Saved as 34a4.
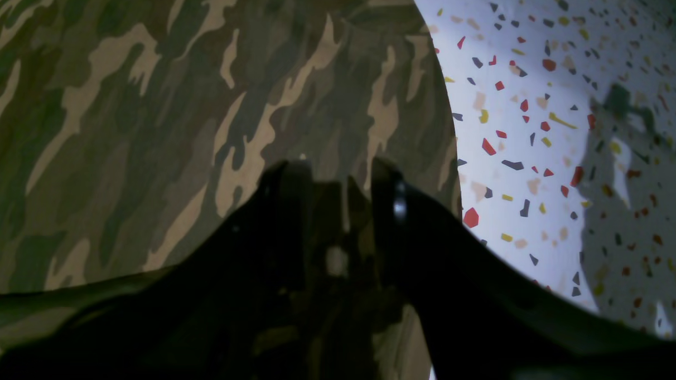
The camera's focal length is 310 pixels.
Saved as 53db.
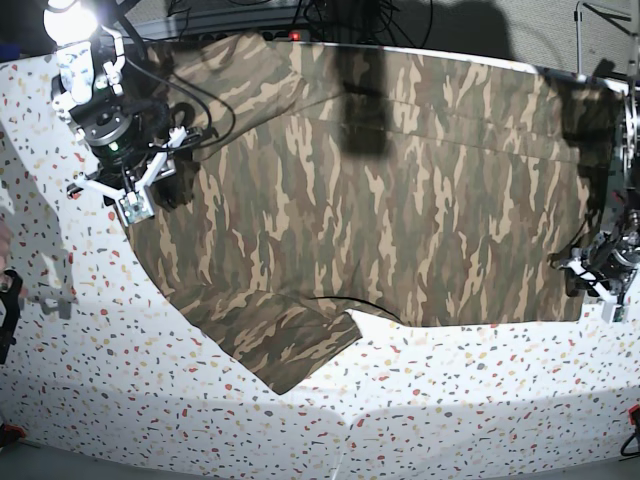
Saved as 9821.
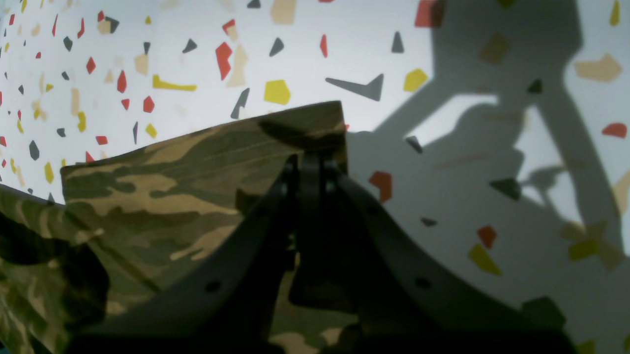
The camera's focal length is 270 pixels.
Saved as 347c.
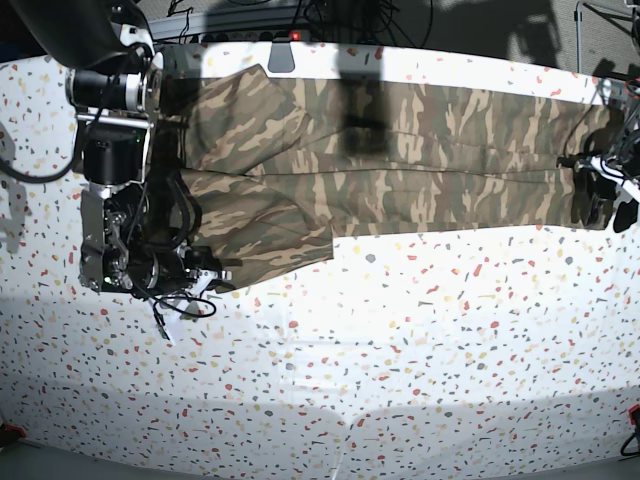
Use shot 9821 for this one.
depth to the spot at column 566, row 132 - 9 cm.
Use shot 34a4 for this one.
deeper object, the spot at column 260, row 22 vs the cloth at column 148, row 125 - The spot at column 260, row 22.
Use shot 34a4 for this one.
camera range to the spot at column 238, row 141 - 19 cm.
